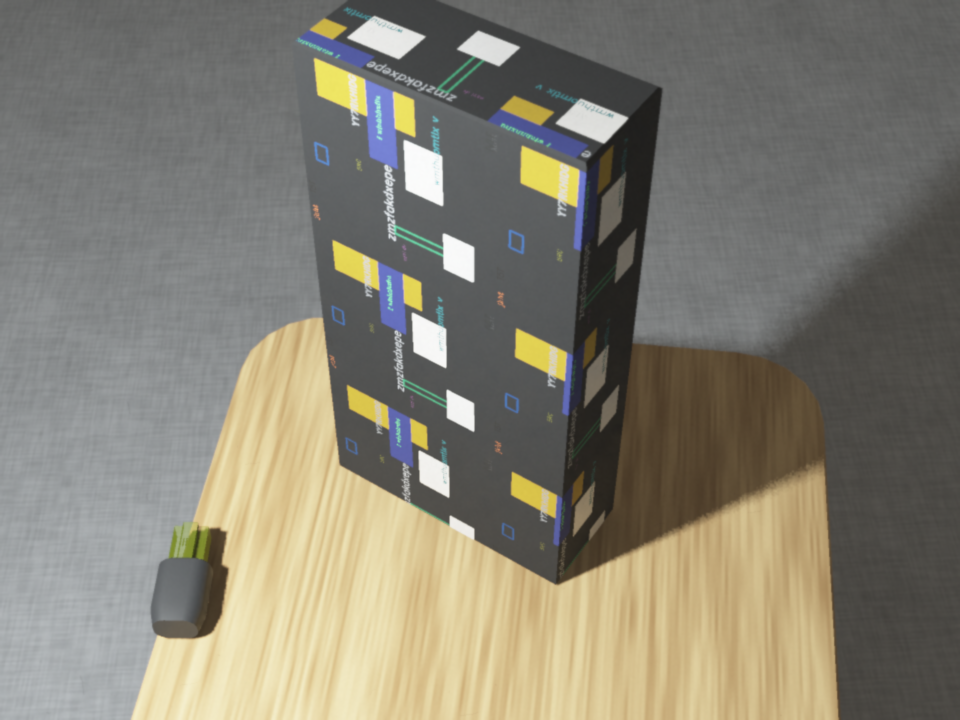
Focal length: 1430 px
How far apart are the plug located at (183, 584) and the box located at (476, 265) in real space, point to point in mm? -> Around 153 millimeters.
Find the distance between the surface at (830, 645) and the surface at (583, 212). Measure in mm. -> ~189 millimeters
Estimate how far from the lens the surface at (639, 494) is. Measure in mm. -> 502 millimeters.
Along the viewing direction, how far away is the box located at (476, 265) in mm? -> The camera is 392 millimeters from the box located at (476, 265).
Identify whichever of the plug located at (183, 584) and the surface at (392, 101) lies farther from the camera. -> The plug located at (183, 584) is the farther one.
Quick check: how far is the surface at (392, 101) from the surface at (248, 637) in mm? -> Around 190 millimeters, point to point.
